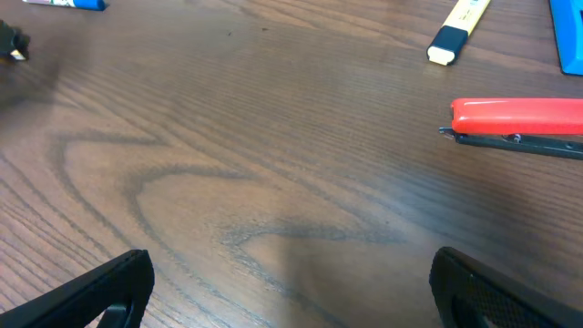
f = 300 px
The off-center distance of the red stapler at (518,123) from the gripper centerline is 14.5 cm to the right.
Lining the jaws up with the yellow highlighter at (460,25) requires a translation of 15.1 cm to the right and 7.4 cm up.
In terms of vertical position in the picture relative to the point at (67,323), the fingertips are further up.
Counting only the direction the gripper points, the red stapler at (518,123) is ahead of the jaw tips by 10.8 cm.
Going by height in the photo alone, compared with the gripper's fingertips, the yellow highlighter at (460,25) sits higher.
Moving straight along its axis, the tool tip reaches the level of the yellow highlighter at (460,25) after 21.7 cm.
